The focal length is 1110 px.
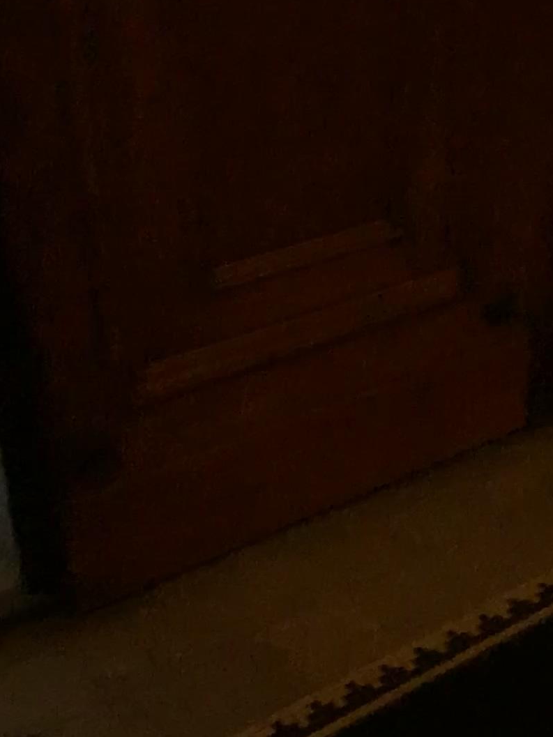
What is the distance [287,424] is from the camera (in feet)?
7.41

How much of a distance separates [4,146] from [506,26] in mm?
1006

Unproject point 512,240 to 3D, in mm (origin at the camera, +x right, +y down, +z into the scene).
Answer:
(511, -276, 2399)

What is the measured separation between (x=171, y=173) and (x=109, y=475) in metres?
0.57

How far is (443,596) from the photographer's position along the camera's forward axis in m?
2.16

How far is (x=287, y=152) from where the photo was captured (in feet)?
6.64

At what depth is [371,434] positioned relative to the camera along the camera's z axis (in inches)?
94.3

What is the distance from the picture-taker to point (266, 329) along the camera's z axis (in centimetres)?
214

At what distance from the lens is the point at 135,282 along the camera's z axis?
1.95 metres

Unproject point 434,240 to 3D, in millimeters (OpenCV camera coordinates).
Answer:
(323, -261, 2279)

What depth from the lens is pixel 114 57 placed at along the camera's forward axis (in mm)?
1760

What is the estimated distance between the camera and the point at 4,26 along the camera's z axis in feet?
5.45

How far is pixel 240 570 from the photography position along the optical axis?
7.40 feet

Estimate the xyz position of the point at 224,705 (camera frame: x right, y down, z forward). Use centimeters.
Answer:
(-9, 60, 193)
